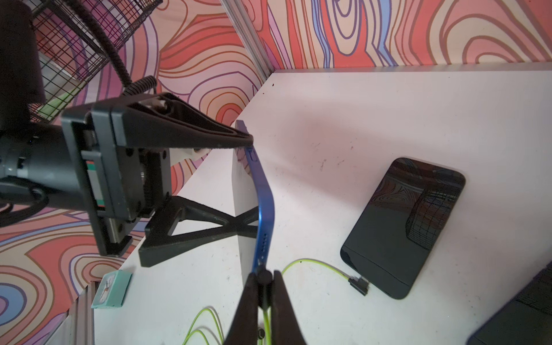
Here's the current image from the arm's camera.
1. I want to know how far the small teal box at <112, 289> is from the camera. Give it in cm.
37.9
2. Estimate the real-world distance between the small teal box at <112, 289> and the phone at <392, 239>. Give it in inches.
19.5
